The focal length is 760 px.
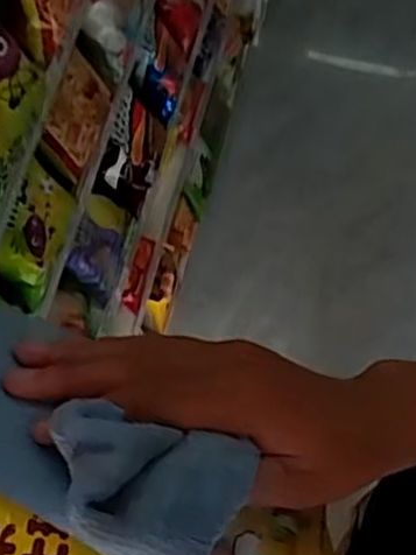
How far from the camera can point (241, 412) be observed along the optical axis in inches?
12.70

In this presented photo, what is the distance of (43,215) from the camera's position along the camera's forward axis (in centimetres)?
85.0

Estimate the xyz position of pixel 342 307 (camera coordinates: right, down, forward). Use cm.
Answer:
(29.8, 6.8, 168.2)

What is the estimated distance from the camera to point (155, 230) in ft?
4.47

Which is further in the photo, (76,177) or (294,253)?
(294,253)

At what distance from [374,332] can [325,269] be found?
6.96 inches

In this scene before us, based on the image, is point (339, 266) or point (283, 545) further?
point (339, 266)

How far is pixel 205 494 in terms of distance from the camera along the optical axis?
284 mm

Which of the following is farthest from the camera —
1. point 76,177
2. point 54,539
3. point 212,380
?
point 76,177

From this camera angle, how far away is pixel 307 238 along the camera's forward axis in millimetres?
1707

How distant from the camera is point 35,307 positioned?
2.907 ft

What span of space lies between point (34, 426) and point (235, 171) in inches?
57.28

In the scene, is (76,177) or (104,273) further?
(104,273)

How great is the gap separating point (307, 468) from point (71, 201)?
0.65 metres

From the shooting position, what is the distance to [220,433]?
311 mm

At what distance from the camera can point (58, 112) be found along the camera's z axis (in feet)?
2.90

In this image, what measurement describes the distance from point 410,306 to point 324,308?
19.4cm

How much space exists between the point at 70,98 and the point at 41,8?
18.9cm

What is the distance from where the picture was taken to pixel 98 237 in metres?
1.09

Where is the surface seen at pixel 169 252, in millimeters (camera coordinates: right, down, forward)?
(-72, -44, 1437)

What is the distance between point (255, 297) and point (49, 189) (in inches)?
34.01

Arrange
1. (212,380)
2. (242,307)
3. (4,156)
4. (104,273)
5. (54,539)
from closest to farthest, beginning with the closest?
(54,539), (212,380), (4,156), (104,273), (242,307)

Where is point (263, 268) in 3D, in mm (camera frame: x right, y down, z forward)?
(123, -16, 1675)
